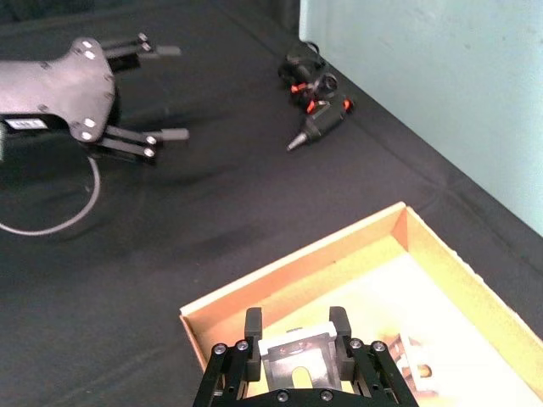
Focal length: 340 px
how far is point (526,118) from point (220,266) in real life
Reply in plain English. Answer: approx 550 mm
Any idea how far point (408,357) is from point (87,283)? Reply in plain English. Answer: About 243 mm.
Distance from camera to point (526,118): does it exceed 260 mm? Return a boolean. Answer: true
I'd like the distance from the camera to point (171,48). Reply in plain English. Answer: 263 mm or so.
